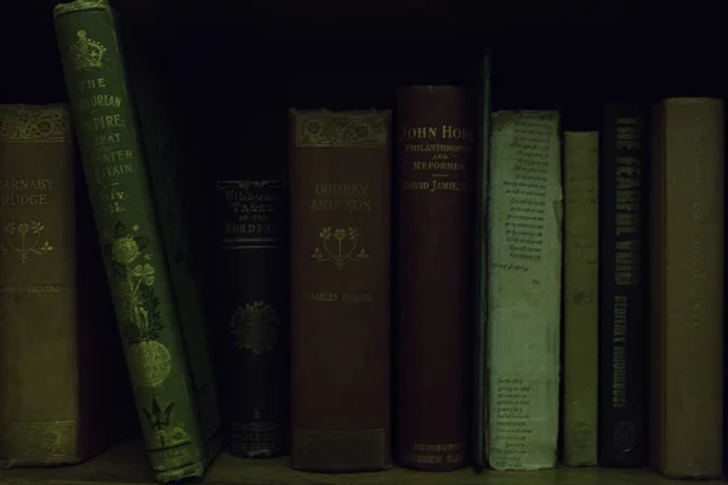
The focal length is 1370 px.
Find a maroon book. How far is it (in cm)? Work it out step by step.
Location: (436, 272)
Endpoints: (432, 468), (436, 86)
Apparent size = sqrt((436 - 432)^2 + (468 - 86)^2) = 382 px
Real size: about 22.8 cm
Distance = focal length * real size / apparent size = 1370 * 22.8 / 382 = 81.8 cm
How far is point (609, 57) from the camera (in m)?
0.964
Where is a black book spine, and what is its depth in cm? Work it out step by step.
Location: (623, 285)
Endpoints: (623, 107), (623, 463)
Apparent size = 463 - 107 = 356 px
Real size: about 21.3 cm
Distance = focal length * real size / apparent size = 1370 * 21.3 / 356 = 82.0 cm
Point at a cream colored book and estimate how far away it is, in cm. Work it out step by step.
Location: (523, 289)
Endpoints: (521, 468), (525, 112)
Apparent size = sqrt((525 - 521)^2 + (468 - 112)^2) = 356 px
Real size: about 21.2 cm
Distance = focal length * real size / apparent size = 1370 * 21.2 / 356 = 81.6 cm
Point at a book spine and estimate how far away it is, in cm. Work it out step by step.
Location: (483, 273)
Endpoints: (479, 469), (487, 51)
Apparent size = sqrt((487 - 479)^2 + (469 - 51)^2) = 418 px
Real size: about 24.7 cm
Distance = focal length * real size / apparent size = 1370 * 24.7 / 418 = 81.0 cm
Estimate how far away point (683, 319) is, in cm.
79.8
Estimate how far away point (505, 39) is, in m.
0.946
